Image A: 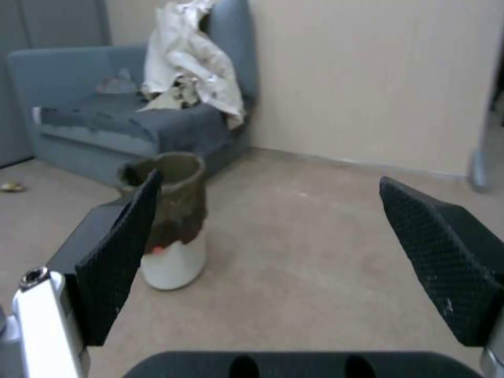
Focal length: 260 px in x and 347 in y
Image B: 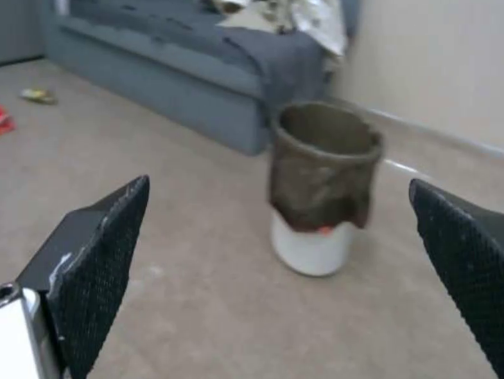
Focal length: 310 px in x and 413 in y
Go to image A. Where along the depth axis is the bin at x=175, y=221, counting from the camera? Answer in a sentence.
The bin at x=175, y=221 appears at a camera distance of 0.66 meters.
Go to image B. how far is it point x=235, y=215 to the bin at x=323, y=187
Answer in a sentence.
Point x=235, y=215 and the bin at x=323, y=187 sit about 0.31 meters from each other.
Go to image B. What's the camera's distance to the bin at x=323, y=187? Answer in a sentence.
The z-distance from the camera to the bin at x=323, y=187 is 0.62 meters.
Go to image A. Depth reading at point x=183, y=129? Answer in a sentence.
The scene depth at point x=183, y=129 is 1.14 meters.
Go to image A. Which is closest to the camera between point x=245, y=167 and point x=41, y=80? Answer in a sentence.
Comparing point x=245, y=167 and point x=41, y=80, the smaller distance from the camera belongs to point x=245, y=167.
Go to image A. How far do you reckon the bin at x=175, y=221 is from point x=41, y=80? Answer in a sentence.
Going straight from the bin at x=175, y=221 to point x=41, y=80 covers 1.66 meters.
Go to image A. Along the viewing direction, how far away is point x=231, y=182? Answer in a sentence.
The z-distance from the camera to point x=231, y=182 is 1.29 meters.
